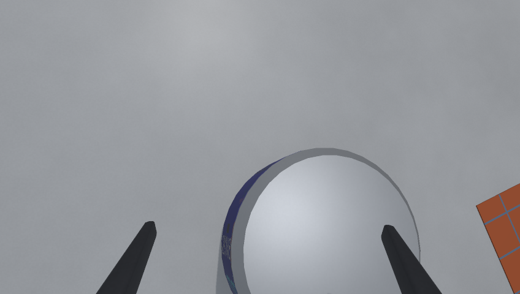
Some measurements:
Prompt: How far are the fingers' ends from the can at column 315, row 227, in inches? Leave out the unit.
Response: 1.6

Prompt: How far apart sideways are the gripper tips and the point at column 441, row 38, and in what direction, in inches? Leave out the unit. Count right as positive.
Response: 4.5

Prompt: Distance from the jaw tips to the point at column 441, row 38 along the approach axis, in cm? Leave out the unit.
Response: 14.9

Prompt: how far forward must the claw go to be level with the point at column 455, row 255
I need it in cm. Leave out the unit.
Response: 5.5

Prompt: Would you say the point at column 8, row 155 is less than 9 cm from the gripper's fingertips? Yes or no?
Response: no

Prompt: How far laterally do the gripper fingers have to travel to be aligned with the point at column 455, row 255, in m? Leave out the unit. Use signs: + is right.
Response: 0.107

